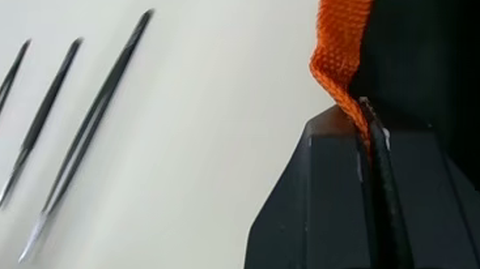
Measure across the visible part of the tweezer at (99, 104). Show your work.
Physical size ~ 13.6 cm
Edge pixels: (23, 260), (145, 11)
Size in the image = sqrt((145 - 23)**2 + (260 - 11)**2) = 277 px
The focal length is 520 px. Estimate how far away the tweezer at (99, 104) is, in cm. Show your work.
Depth = focal length * physical size / size in the image = 520 * 13.6 / 277 = 25.5 cm
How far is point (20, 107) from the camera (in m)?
0.339
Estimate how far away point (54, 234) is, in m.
0.231
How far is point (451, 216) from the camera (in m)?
0.064
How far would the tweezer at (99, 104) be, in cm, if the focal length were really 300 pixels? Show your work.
Depth = focal length * physical size / size in the image = 300 * 13.6 / 277 = 14.7 cm
